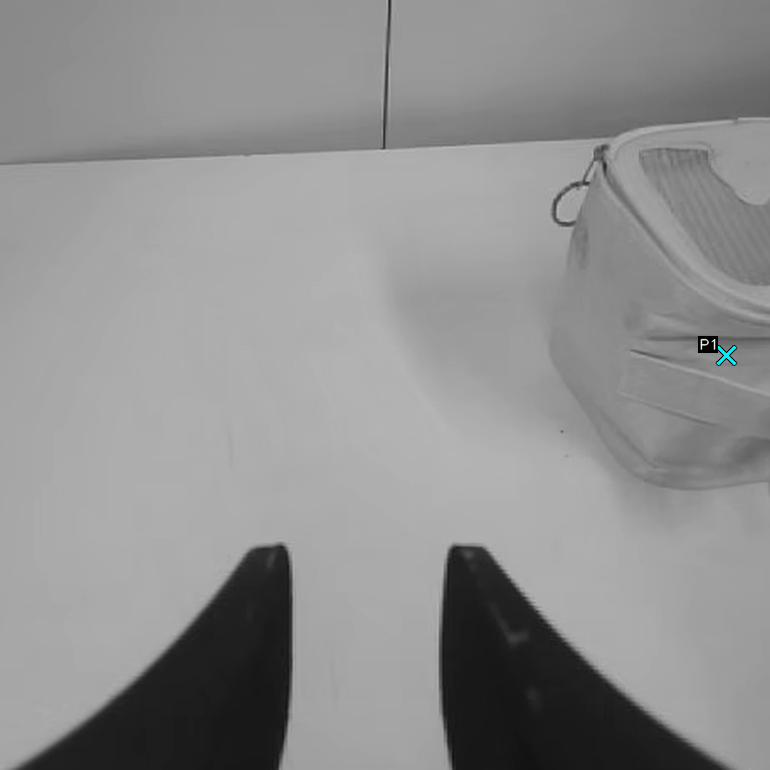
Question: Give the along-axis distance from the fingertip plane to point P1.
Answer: Something like 21.9cm.

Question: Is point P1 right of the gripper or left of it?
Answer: Right!

